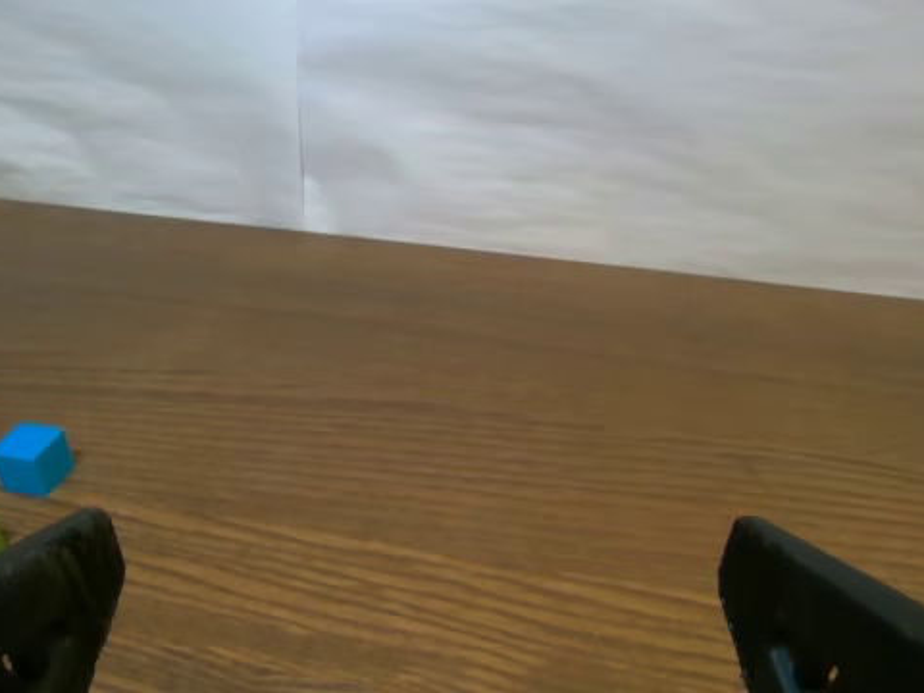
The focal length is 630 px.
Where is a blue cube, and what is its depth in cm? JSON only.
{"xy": [31, 459], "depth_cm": 32.0}
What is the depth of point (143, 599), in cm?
28.3
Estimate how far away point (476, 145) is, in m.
0.581
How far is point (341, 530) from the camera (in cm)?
32.5
